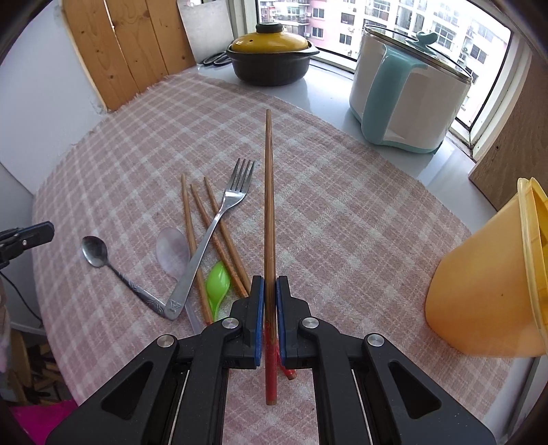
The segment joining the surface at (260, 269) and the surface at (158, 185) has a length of 0.17 m.
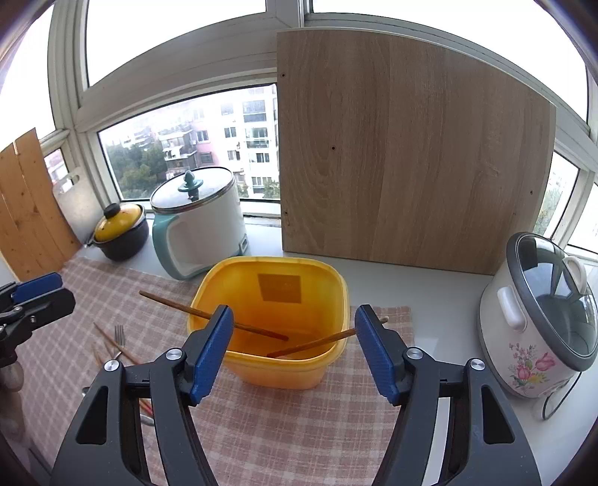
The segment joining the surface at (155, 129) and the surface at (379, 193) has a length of 0.58 m.
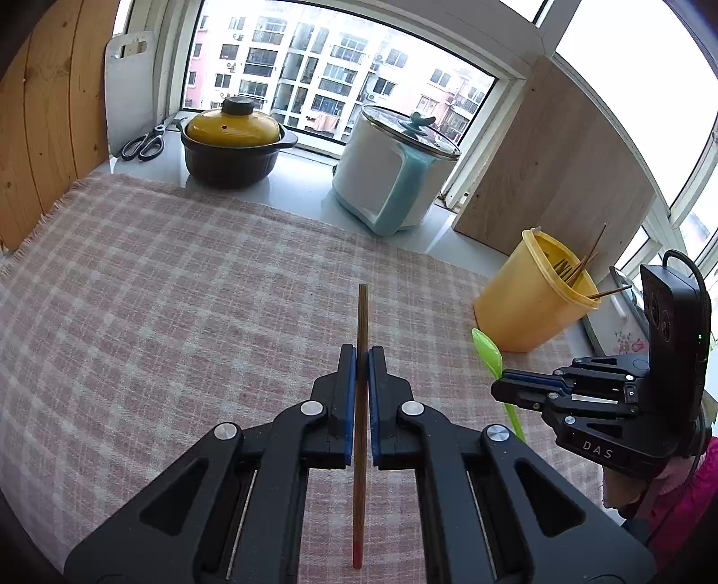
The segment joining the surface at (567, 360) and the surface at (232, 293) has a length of 0.54 m.
